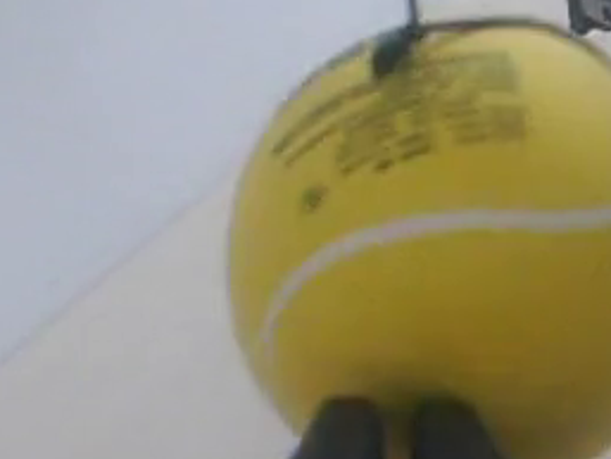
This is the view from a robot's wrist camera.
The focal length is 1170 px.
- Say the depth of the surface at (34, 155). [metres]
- Maybe 0.515 metres.
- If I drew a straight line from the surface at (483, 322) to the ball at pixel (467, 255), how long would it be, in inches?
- Somewhere around 0.3 inches.
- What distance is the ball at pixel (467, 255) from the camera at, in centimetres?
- I'd say 12.2 centimetres.
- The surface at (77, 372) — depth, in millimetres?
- Somewhere near 524 millimetres.
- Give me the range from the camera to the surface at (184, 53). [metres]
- Close to 0.569 metres.
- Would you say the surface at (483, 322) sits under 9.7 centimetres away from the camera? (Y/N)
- N
